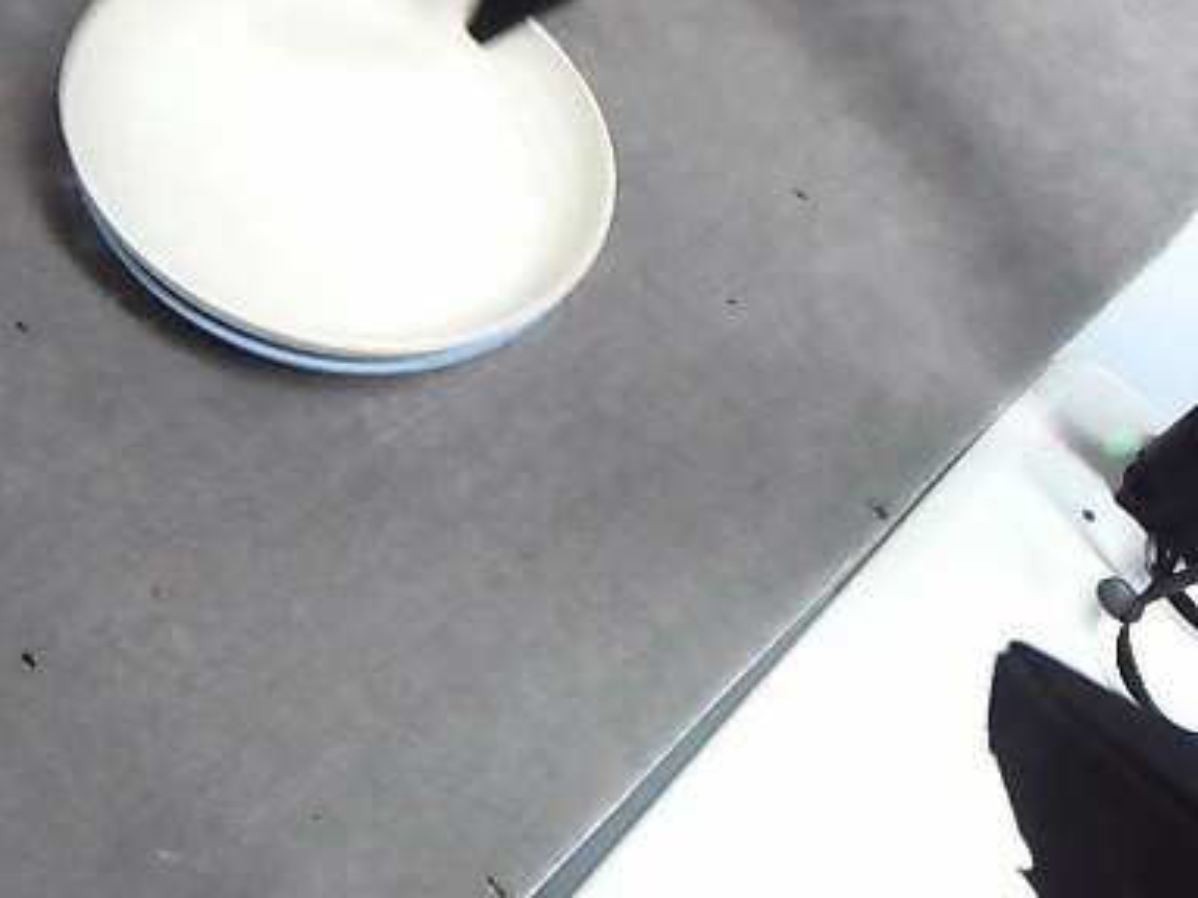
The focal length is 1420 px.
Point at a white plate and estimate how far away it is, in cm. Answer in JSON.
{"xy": [345, 176], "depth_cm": 55.5}
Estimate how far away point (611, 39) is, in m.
0.670
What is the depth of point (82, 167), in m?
0.503
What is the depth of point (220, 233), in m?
0.525
